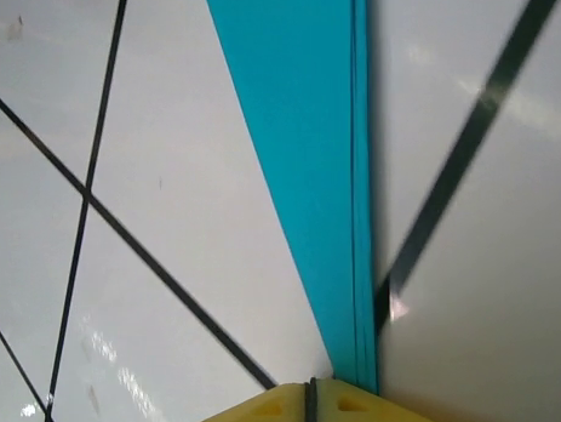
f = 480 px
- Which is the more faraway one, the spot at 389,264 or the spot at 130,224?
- the spot at 130,224
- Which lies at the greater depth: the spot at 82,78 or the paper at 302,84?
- the spot at 82,78
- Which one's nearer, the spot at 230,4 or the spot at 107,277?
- the spot at 230,4
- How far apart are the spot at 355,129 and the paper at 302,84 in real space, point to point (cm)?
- 1.4cm
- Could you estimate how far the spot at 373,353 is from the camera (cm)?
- 8.3cm
